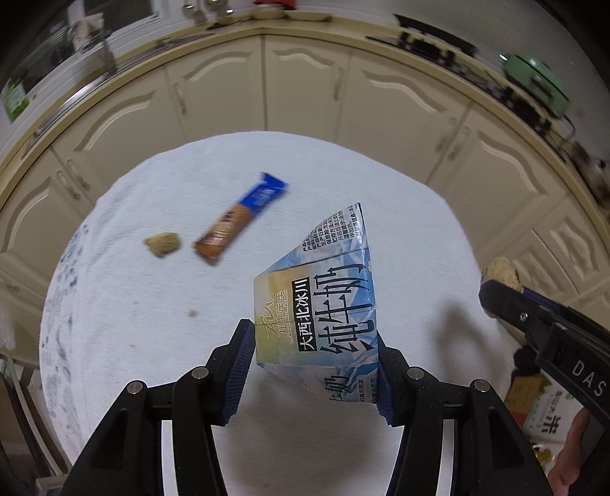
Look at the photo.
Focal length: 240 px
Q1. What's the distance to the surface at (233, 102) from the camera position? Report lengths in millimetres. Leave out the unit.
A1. 774

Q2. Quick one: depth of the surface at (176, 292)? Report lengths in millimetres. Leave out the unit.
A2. 201

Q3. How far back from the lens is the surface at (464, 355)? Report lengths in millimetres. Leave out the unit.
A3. 186

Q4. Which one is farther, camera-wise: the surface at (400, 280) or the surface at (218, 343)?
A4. surface at (400, 280)

